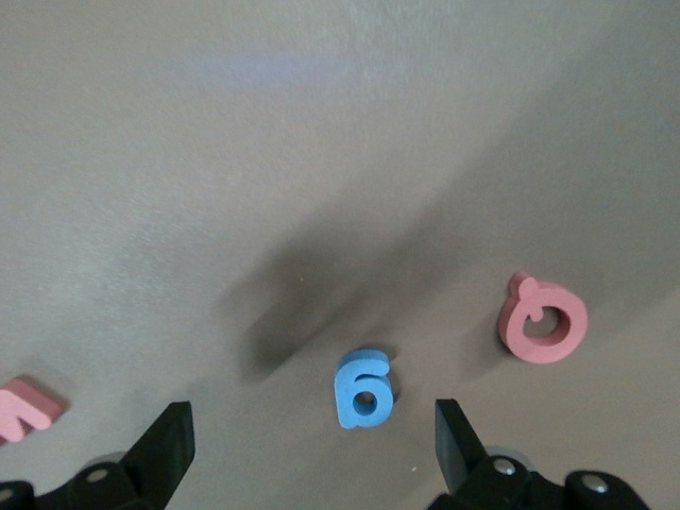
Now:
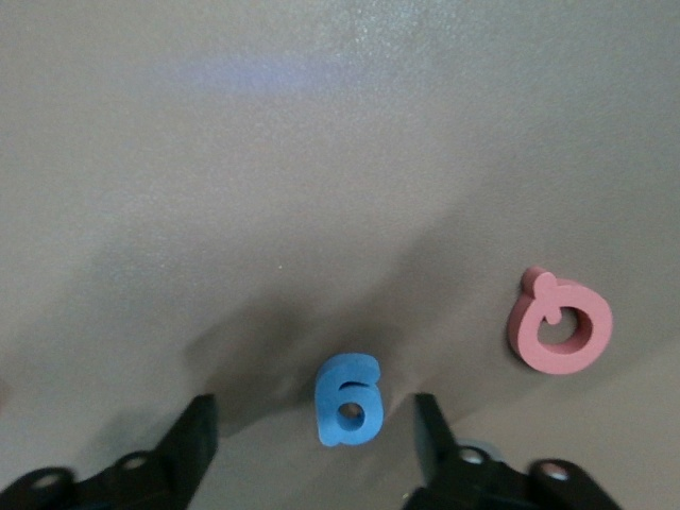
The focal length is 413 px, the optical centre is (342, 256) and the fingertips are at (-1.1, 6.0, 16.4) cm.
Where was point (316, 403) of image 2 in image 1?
[335, 393]
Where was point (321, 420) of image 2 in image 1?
[340, 407]
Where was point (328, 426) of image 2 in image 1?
[346, 412]
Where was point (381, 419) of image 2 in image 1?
[391, 405]
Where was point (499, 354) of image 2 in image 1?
[491, 346]
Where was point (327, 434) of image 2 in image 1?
[346, 418]
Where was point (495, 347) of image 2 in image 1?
[487, 340]
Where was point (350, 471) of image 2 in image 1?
[364, 447]
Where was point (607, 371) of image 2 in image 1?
[585, 359]
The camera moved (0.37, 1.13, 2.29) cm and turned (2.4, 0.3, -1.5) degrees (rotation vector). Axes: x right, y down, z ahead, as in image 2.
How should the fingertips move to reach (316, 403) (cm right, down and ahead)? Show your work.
In image 1: (335, 393)
Lens distortion: small
Corrected for the turn = (335, 393) rotated by (-2.4, -0.3, 1.5) degrees = (329, 412)
Disparity in x = 329 - 316 = 13 px
Pixels from centre = 329 - 342 = -13 px
Depth = (focal length × move right - pixels from centre × move ahead) / disparity = (413 × 0.37 - (-13) × 2.29) / 13 = (152.81 - (-29.77)) / 13 = 182.58 / 13 = 14.0 cm
Right of the camera = (x - centre x) × depth / focal length = (316 - 342) × 14.0 / 413 = -0.9 cm
Down from the camera = (y - centre y) × depth / focal length = (403 - 256) × 14.0 / 413 = 5.0 cm
Offset = (right, down, depth) - fingertips = (-0.9, 5.0, 14.0) - (-1.1, 6.0, 16.4) = (0.2, -1.0, -2.4) cm
If I closed now, would that point be between the fingertips? maybe
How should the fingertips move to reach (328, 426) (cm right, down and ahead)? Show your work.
In image 1: (346, 412)
Lens distortion: small, but the parallax is too slight for a reliable depth
Estimated depth ≈ 14.6 cm
Right of the camera = (x - centre x) × depth / focal length = (328 - 342) × 14.6 / 413 = -0.5 cm
Down from the camera = (y - centre y) × depth / focal length = (426 - 256) × 14.6 / 413 = 6.0 cm
Offset = (right, down, depth) - fingertips = (-0.5, 6.0, 14.6) - (-1.1, 6.0, 16.4) = (0.6, 0.0, -1.8) cm
If I closed now, would that point be between the fingertips? yes
